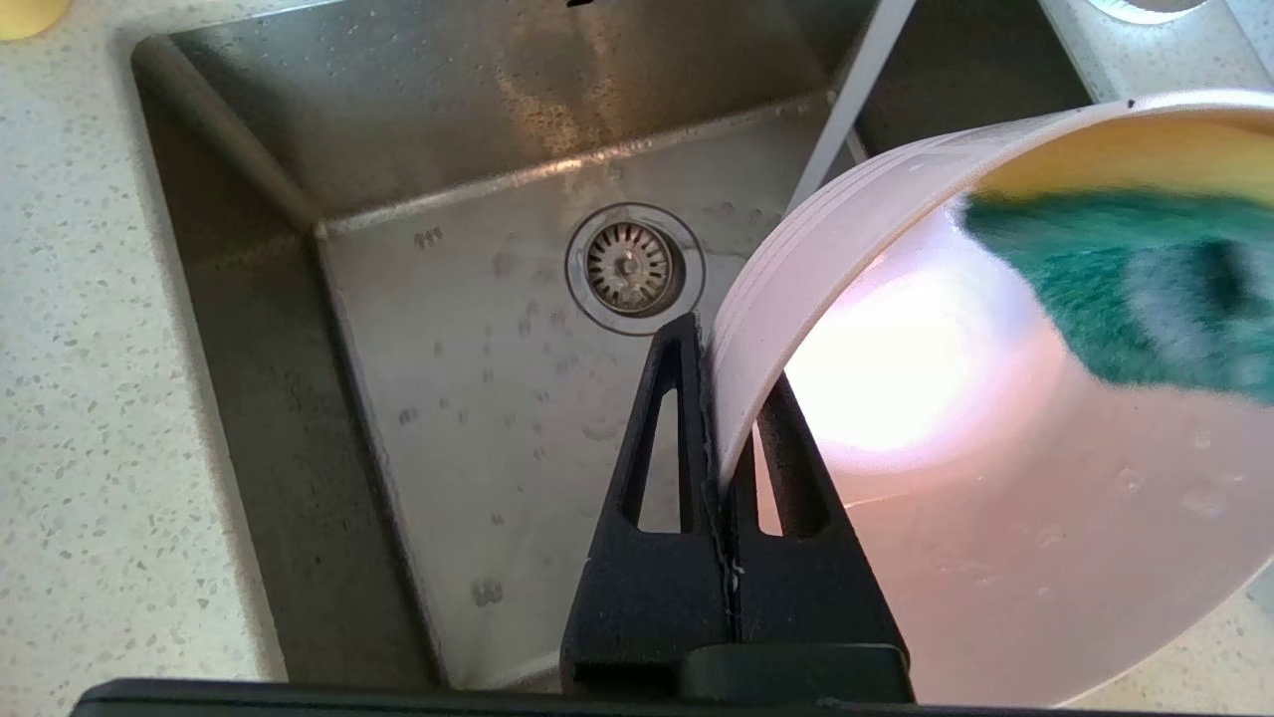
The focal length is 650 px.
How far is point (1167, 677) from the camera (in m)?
0.308
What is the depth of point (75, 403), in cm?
26.8
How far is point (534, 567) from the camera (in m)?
0.480
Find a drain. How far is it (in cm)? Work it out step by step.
Location: (634, 260)
Edges: (577, 300), (690, 233)
Apparent size = sqrt((690 - 577)^2 + (300 - 233)^2) = 131 px
Physical size ≈ 11.4 cm
Depth = focal length * physical size / apparent size = 650 * 11.4 / 131 = 56.6 cm
